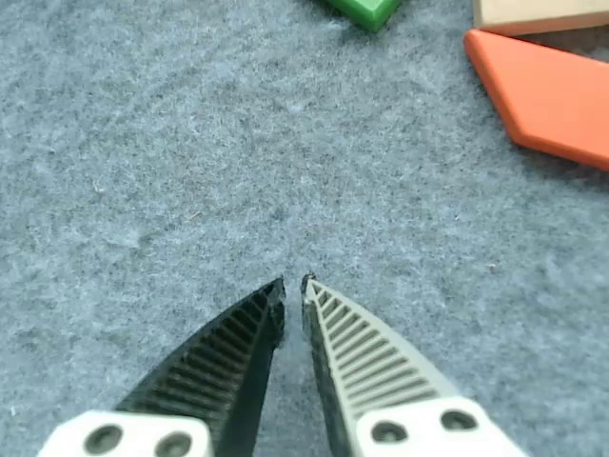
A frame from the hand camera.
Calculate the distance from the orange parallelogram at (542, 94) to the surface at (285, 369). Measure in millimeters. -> 105 millimeters.
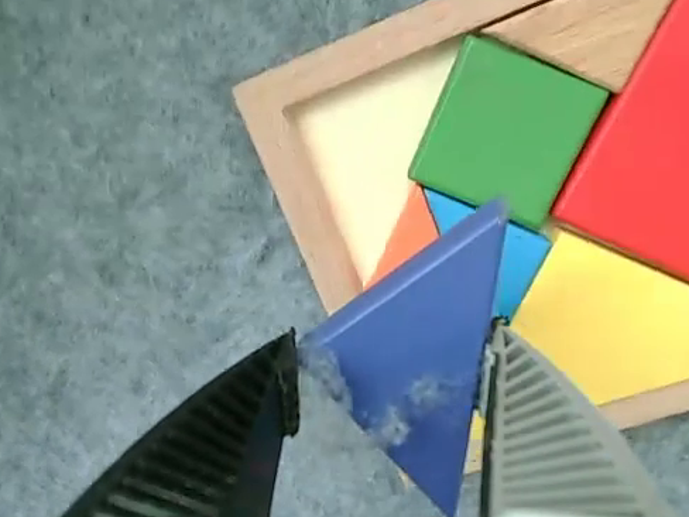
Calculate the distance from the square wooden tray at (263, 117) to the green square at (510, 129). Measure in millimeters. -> 59 millimeters.
